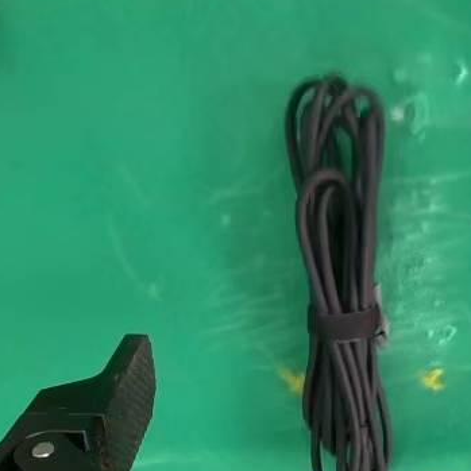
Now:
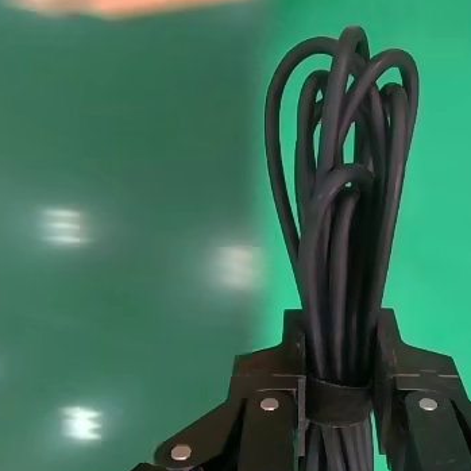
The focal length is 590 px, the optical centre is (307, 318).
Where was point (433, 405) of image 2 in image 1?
on the gripper
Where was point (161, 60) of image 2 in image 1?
out of view
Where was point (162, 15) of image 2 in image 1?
out of view
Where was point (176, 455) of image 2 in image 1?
on the gripper
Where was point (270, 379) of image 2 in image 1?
on the gripper
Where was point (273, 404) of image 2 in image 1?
on the gripper
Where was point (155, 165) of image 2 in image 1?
out of view
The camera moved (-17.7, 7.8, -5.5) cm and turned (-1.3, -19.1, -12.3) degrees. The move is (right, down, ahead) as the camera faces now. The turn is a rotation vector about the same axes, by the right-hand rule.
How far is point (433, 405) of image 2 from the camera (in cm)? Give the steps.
Same point in image 1: it moves with the camera, so can't triangulate
Depth ≈ 12.2 cm
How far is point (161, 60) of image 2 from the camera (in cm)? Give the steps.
Same point in image 1: out of view, so can't triangulate
Depth ≈ 45.6 cm
